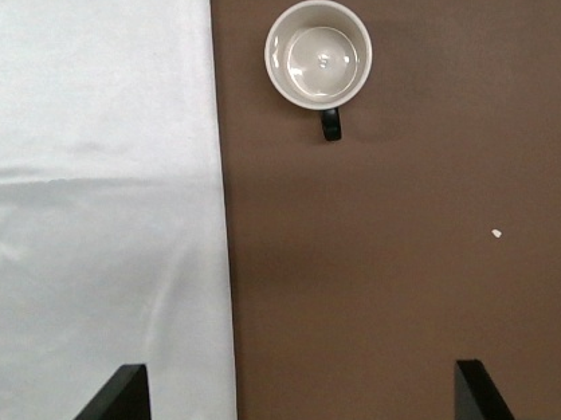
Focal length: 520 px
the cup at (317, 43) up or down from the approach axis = Up.
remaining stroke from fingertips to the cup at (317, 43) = 395 mm.
